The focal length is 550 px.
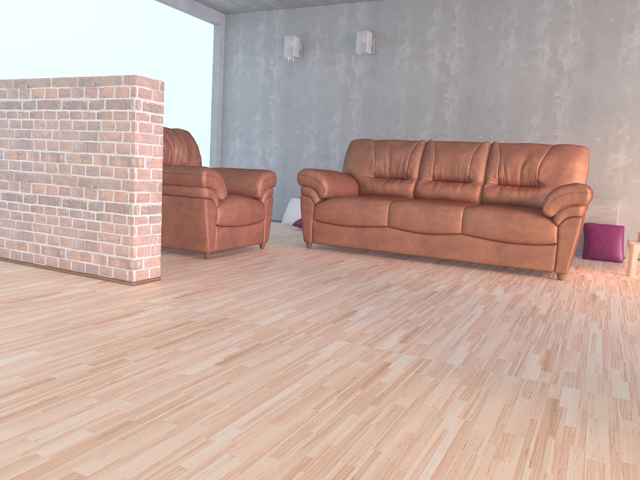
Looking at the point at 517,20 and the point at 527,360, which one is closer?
the point at 527,360

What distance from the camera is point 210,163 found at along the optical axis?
6964 millimetres

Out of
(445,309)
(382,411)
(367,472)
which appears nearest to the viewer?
(367,472)

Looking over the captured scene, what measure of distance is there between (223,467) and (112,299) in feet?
5.18

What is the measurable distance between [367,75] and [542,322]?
4108 mm

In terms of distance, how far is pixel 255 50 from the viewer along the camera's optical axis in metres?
6.63

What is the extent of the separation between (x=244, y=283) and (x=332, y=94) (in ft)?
12.2

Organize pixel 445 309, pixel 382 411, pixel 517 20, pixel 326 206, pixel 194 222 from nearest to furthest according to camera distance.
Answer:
pixel 382 411 < pixel 445 309 < pixel 194 222 < pixel 326 206 < pixel 517 20

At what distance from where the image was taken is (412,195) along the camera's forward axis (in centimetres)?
475

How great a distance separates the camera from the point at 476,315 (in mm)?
2639

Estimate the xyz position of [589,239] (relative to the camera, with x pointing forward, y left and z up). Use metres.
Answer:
(4.88, -2.37, 0.00)

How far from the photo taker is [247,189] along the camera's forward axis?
4.24 m

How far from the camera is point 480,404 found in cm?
160

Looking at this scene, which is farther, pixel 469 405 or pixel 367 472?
pixel 469 405

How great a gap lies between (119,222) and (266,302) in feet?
2.92

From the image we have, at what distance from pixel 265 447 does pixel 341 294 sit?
65.7 inches

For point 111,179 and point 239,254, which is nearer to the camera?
point 111,179

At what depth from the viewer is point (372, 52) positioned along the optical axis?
235 inches

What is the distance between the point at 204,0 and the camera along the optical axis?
246 inches

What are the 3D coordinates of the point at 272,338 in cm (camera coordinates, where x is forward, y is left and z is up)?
(210, 18, -37)

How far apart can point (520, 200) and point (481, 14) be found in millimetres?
2214

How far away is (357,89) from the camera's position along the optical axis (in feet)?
20.0

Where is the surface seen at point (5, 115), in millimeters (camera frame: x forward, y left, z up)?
(3193, 1809, 718)
